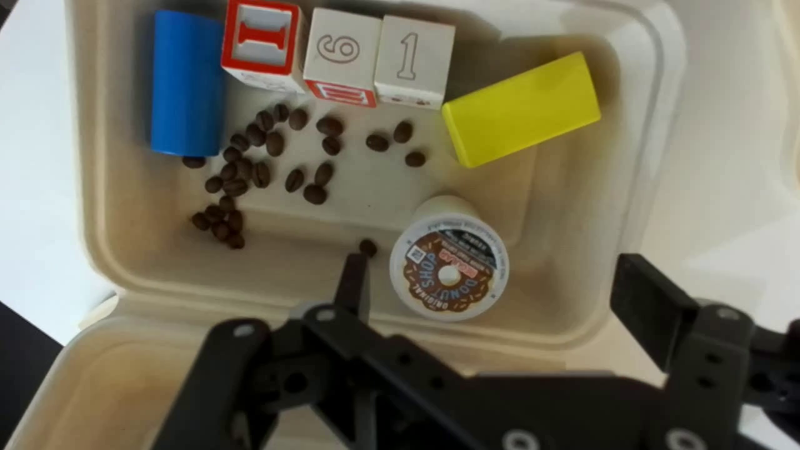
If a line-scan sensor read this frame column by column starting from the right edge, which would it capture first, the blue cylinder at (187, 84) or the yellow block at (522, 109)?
The yellow block.

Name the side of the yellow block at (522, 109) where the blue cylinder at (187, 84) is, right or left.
Left.

